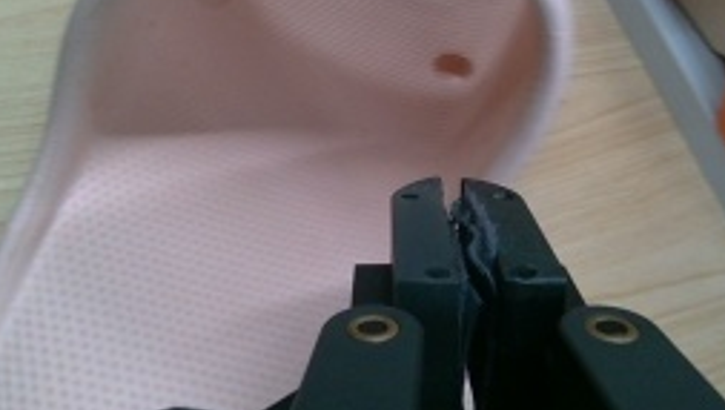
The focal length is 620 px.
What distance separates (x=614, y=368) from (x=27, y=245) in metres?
0.13

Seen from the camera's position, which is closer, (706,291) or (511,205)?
(511,205)

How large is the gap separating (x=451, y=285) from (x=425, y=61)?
11.4cm

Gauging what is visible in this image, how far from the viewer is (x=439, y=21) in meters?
0.18

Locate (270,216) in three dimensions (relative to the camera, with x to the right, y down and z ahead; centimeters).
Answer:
(-2.2, 0.3, 15.3)

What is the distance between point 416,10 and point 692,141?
0.10 m

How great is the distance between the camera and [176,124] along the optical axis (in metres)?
0.16

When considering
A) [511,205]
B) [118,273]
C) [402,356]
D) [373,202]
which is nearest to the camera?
[402,356]

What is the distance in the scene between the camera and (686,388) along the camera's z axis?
61mm

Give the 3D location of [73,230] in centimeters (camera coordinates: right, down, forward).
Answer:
(-6.5, 0.6, 14.3)

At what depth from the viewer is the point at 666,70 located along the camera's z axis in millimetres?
203

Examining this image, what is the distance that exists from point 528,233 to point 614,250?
0.330ft

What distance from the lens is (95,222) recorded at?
0.14 meters

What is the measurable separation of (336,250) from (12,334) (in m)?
0.07

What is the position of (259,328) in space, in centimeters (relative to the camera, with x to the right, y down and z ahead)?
(-2.2, 2.7, 13.4)

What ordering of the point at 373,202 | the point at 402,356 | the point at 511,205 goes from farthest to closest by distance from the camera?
the point at 373,202 > the point at 511,205 > the point at 402,356

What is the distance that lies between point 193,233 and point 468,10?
103 mm

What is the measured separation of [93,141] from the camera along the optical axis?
15.0 centimetres

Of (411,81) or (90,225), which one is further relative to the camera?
(411,81)

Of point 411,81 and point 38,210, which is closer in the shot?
point 38,210

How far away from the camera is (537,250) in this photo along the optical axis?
0.09m

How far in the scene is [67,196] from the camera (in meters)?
0.15

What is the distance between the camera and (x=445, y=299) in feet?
0.26
